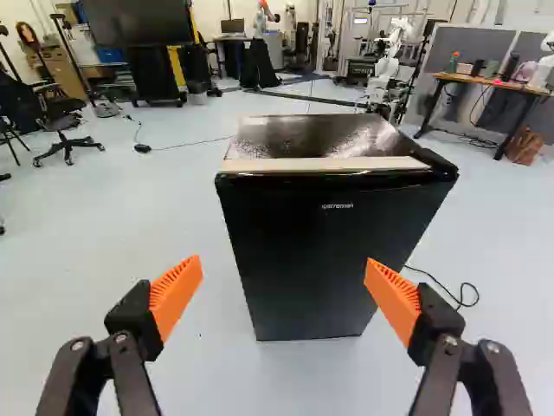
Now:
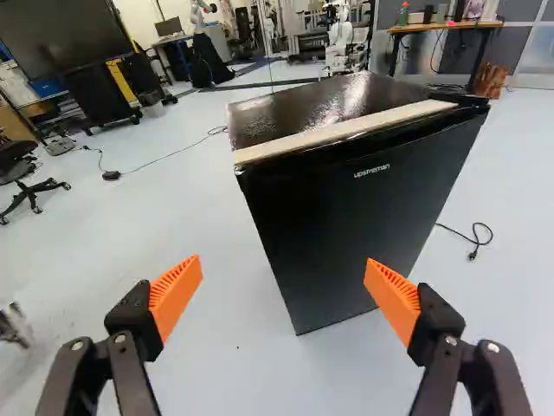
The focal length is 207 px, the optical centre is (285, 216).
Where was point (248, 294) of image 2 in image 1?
[225, 289]
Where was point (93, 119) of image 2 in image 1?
[142, 93]
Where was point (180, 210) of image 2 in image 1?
[191, 195]
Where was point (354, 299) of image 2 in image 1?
[317, 323]
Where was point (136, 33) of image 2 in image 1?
[201, 25]
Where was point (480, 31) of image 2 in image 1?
[525, 96]
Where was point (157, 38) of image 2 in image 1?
[219, 34]
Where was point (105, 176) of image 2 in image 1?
[137, 147]
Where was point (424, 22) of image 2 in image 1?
[472, 74]
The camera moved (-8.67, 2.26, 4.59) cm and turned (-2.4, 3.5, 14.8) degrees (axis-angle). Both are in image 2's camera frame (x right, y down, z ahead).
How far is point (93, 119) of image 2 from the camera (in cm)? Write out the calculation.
Match in image 1: (142, 93)
Lens distortion: small
Without the rotation = (142, 93) rotated by (2.4, -3.5, -14.8) degrees = (88, 120)
Shift in x = 88 - 93 = -5 px, too small to triangulate
Estimated depth ≈ 324.4 cm
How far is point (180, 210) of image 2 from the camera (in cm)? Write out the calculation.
Match in image 1: (191, 195)
Lens distortion: small
Without the rotation = (191, 195) rotated by (2.4, -3.5, -14.8) degrees = (172, 213)
Shift in x = 172 - 180 = -8 px, too small to triangulate
Estimated depth ≈ 157.9 cm
